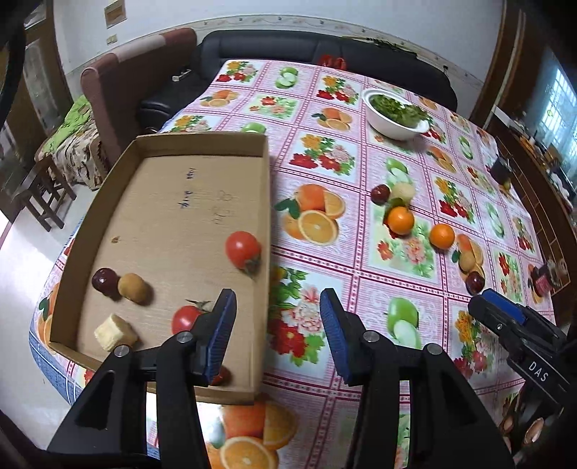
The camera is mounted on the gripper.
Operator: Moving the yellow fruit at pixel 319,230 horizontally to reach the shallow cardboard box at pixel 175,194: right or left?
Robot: left
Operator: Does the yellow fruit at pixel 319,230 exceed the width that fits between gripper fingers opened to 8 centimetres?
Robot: No
